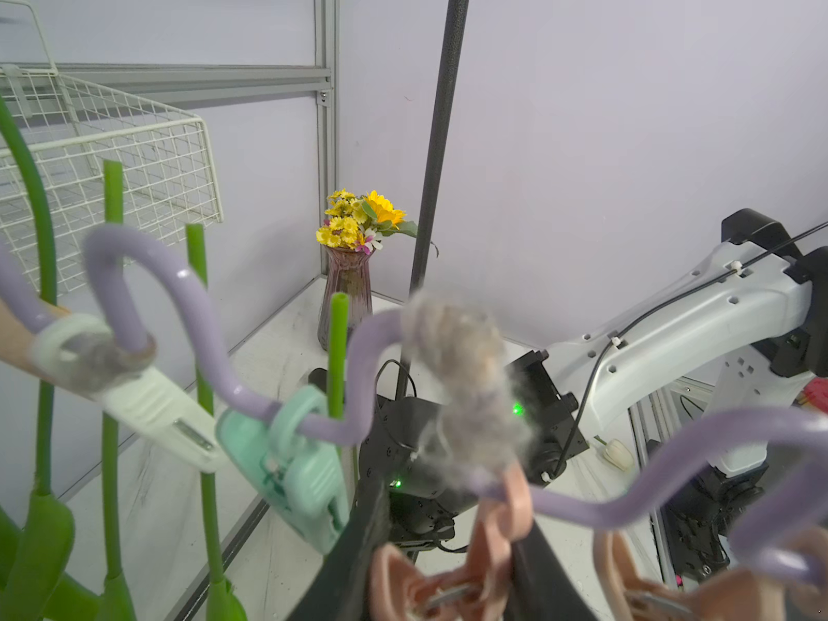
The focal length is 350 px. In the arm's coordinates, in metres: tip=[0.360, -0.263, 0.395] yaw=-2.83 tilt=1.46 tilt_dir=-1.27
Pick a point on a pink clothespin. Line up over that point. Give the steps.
Pink clothespin: at (493, 537)
Where the gripper would land: (445, 503)
Offset right in the image ~ 0.008 m
Offset up in the image ~ -0.015 m
Image right, in the arm's axes = (cos(yaw), sin(yaw)) = (cos(-2.83), sin(-2.83)) = (-0.952, -0.307)
Image up, in the arm's axes = (-sin(yaw), cos(yaw)) = (0.307, -0.952)
Move = offset right * image right + offset up * image up = 0.008 * (-0.952, -0.307) + (-0.015) * (0.307, -0.952) = (-0.012, 0.012) m
Goal = tip + move = (0.360, -0.263) + (-0.012, 0.012) = (0.348, -0.251) m
Length of the move = sqrt((-0.012)**2 + 0.012**2) = 0.017 m
Lined up before moving (within 0.02 m)? 0.017 < 0.02, so yes
